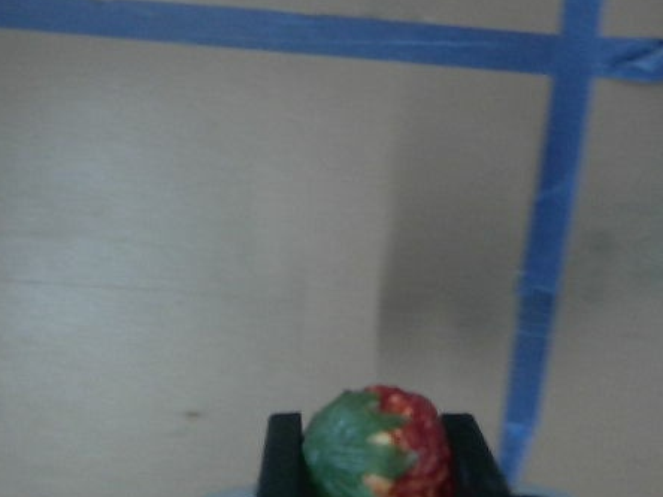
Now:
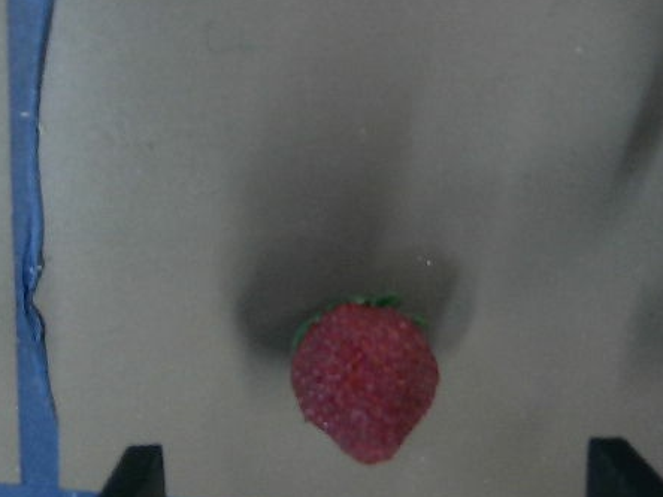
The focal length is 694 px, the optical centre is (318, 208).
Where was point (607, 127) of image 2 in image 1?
out of view
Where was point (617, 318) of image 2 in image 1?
out of view
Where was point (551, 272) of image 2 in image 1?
out of view
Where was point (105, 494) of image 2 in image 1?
on the gripper
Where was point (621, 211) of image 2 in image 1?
out of view
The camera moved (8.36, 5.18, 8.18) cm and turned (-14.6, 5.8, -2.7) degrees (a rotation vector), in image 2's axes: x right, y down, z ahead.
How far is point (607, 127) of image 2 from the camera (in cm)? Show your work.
Match in image 1: out of view, so can't triangulate
Estimated depth: about 14.2 cm
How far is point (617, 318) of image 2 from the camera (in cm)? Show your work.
Match in image 1: out of view, so can't triangulate
Estimated depth: about 16.3 cm
